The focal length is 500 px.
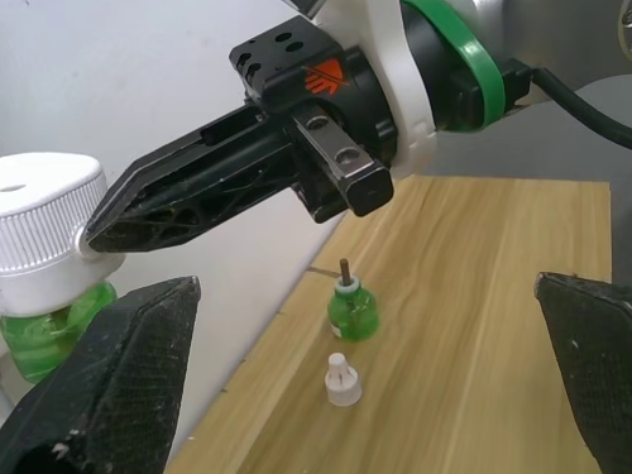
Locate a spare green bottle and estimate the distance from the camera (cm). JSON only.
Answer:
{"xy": [352, 310], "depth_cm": 43.9}

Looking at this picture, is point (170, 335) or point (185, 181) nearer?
point (170, 335)

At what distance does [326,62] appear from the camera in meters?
0.153

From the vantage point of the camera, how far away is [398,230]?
0.572m

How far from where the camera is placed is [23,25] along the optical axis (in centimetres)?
26.4

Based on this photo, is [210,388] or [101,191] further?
[210,388]

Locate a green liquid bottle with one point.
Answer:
(49,335)

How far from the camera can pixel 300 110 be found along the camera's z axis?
154mm

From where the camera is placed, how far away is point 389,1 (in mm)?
141

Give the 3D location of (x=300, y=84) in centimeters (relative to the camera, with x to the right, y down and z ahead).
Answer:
(-0.5, -4.6, 15.3)

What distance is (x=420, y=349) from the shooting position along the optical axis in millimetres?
412

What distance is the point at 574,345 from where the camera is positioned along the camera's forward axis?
87mm

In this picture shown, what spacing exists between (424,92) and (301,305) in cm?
36.6

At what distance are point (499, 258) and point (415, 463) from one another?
0.235 m

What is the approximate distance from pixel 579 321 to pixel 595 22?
13.7 cm

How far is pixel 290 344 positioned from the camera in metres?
0.456

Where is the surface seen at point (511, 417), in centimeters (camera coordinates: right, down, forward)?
(13.8, 12.7, 34.2)

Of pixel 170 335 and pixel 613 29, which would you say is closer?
pixel 170 335

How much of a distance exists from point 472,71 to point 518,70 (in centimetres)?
1.8
